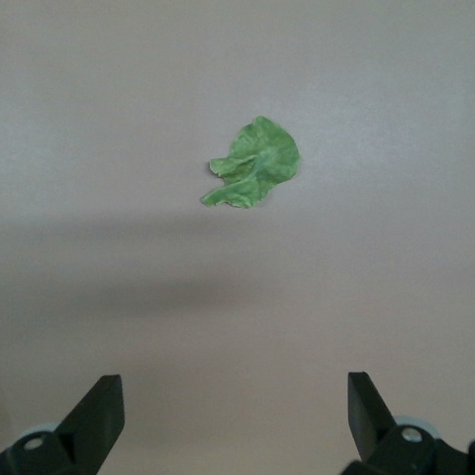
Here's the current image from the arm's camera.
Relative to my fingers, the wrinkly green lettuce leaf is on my right.
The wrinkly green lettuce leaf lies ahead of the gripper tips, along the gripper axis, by 33.1 cm.
